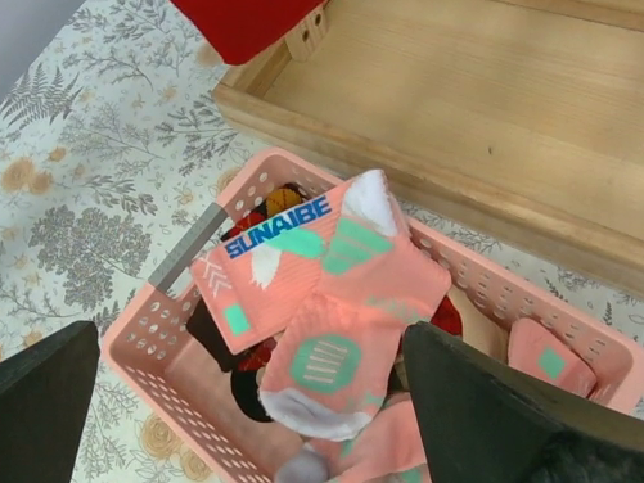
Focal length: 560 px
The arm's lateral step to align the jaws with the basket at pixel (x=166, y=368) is 0.073 m to the left.
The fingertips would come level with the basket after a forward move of 0.155 m.
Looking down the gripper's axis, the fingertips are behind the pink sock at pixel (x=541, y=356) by 0.095 m.
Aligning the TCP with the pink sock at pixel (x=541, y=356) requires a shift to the right.
